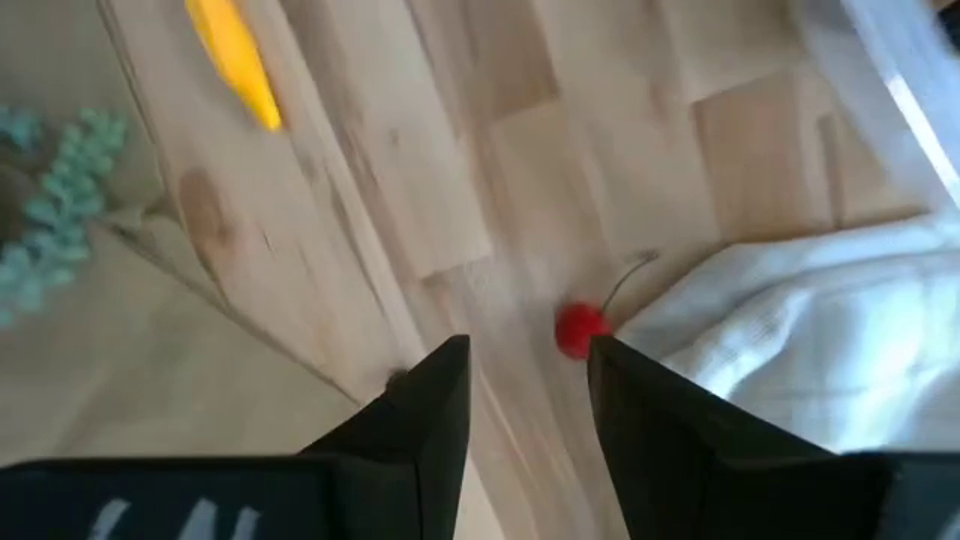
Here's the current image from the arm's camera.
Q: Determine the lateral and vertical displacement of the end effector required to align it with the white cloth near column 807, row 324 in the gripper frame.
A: right by 10.5 centimetres and down by 2.4 centimetres
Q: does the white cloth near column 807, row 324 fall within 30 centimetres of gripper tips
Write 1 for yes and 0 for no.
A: 1
